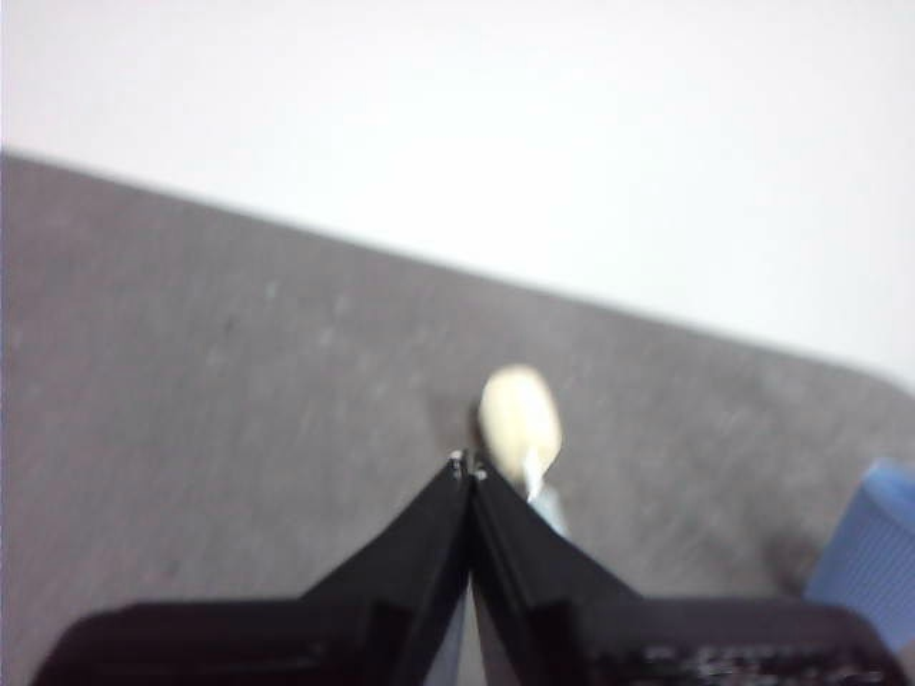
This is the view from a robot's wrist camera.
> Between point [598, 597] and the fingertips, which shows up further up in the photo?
the fingertips
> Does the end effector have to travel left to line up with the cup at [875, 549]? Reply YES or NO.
NO
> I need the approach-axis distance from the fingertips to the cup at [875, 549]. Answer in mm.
212
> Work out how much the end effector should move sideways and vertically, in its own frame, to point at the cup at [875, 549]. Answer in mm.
right: 247 and down: 183
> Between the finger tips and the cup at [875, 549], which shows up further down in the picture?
the cup at [875, 549]
